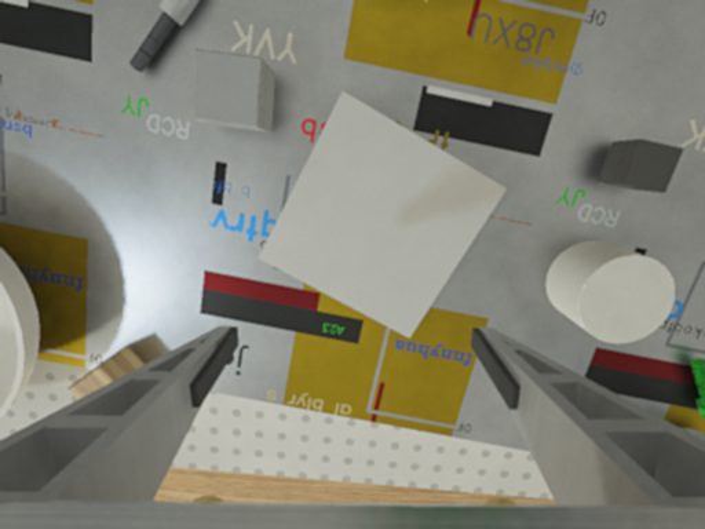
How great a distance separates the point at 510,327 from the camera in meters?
0.219

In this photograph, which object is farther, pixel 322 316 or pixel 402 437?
pixel 402 437

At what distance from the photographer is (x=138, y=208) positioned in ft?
0.677

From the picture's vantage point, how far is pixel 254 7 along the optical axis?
181 mm

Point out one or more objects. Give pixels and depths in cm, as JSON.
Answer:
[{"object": "plug", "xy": [161, 30], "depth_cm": 17.7}, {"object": "block", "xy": [233, 90], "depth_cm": 16.4}, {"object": "tile", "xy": [379, 216], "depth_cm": 19.6}, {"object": "cylinder", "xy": [610, 291], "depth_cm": 17.8}, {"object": "cube", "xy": [640, 166], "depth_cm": 17.6}]

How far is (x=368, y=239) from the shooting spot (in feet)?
0.654

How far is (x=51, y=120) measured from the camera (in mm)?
196

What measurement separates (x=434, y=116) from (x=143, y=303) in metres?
0.191

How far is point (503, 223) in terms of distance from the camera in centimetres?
20.4

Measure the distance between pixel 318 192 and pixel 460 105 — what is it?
8.3cm

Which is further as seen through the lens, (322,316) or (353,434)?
(353,434)

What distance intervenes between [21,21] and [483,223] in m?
0.251

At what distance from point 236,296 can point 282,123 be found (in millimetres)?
99

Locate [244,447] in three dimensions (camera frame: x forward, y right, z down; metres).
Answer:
(0.245, -0.069, 0.117)

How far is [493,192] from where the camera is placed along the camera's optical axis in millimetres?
192

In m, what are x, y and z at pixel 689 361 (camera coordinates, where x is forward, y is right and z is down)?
(0.222, 0.196, 0.057)

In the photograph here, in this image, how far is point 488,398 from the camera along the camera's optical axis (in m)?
0.231

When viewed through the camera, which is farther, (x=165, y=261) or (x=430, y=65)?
(x=165, y=261)
